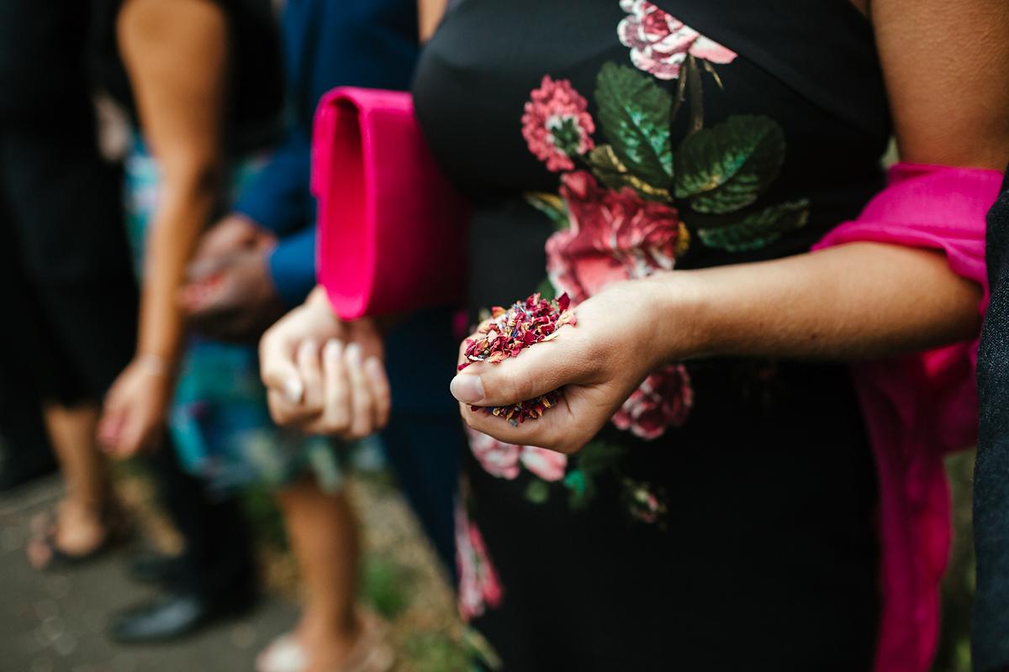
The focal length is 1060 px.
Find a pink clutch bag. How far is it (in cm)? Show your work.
Location: (382, 207)
Edges: (354, 89), (407, 311)
Span in the image = √((407 − 354)² + (311 − 89)²) = 228 px
Actual span ≈ 14.0 cm
Distance = focal length × actual span ÷ span in the image = 1060 × 14.0 ÷ 228 = 65.1 cm
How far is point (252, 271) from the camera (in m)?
0.82
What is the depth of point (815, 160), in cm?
52.2
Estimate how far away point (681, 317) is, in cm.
50.0
